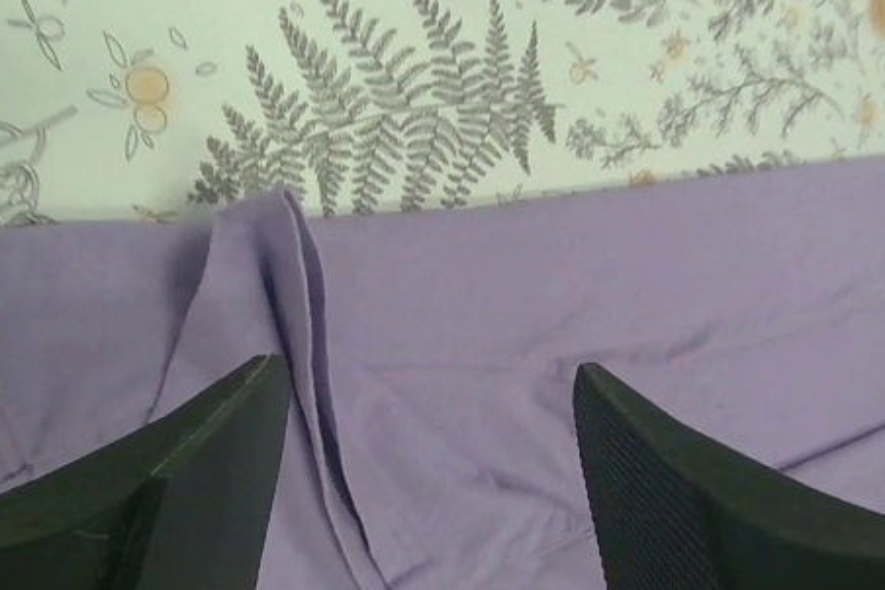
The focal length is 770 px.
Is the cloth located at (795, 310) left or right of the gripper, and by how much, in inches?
Right by 8.1 in
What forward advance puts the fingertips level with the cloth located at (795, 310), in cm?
18.2 cm
